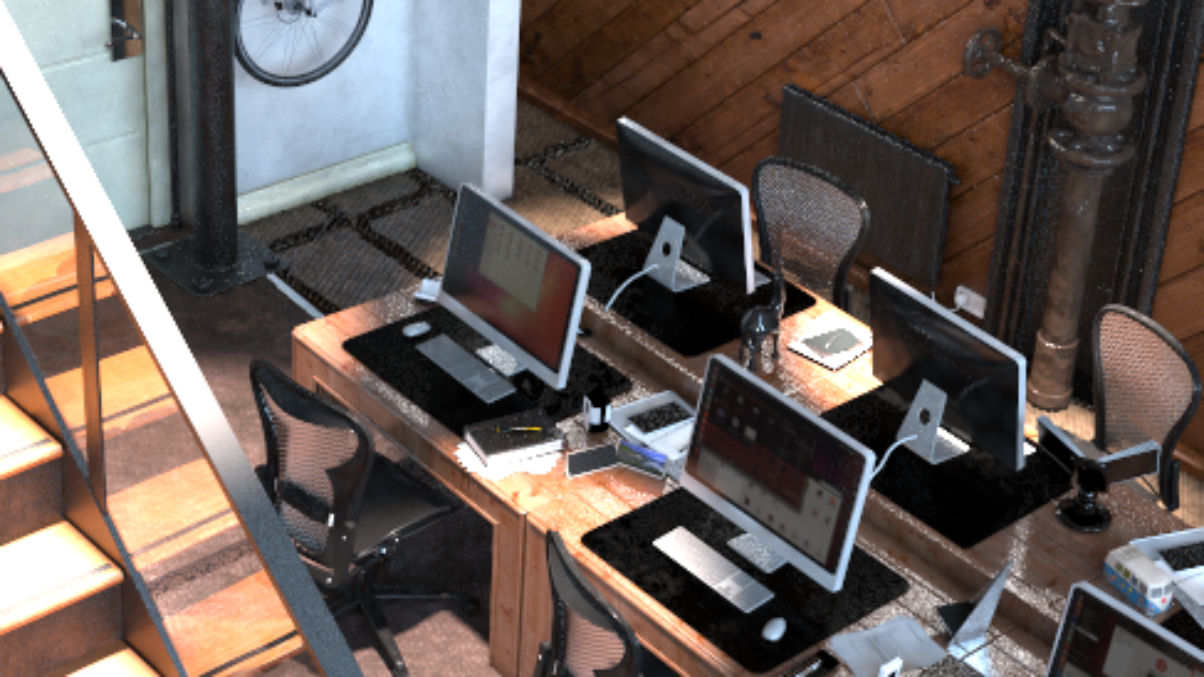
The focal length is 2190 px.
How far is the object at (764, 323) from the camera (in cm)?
798.4
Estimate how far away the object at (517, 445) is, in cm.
733.7
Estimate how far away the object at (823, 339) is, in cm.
817.2
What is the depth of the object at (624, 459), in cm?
731.3
